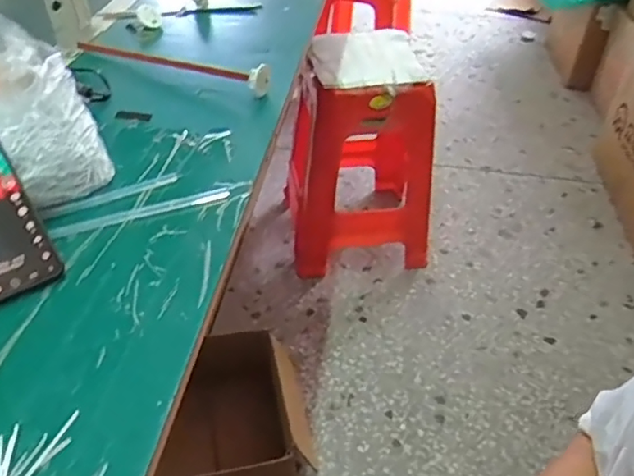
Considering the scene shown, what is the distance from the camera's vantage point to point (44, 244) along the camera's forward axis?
0.474 meters

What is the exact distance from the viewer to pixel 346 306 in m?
1.476

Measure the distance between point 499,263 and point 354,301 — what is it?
42.6 cm

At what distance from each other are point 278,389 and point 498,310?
60.6 centimetres

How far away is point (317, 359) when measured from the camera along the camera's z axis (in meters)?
1.348

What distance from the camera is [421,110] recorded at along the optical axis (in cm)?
136.2

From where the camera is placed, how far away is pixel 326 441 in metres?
1.183

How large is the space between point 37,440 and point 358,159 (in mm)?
1459

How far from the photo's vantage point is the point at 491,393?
128.8 cm

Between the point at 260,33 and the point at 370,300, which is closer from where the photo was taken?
the point at 260,33

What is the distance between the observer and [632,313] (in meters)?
1.443

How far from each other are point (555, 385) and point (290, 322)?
62.8 cm

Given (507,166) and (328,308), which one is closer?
(328,308)

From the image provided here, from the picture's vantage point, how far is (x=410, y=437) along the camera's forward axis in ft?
3.941

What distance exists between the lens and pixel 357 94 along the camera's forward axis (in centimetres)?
124.4

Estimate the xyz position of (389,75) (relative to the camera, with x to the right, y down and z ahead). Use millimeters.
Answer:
(170, -377, 1337)

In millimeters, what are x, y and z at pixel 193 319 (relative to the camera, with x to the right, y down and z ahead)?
(-97, 64, 450)

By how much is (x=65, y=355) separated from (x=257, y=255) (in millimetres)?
1209

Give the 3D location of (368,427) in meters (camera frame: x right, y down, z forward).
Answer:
(0.109, 0.400, 1.210)

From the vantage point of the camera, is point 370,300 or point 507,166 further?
point 507,166

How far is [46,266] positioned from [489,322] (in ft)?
3.854

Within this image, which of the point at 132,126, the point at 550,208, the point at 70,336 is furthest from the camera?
the point at 550,208

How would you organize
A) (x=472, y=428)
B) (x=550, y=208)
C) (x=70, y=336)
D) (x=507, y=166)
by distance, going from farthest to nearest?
(x=507, y=166) > (x=550, y=208) > (x=472, y=428) > (x=70, y=336)
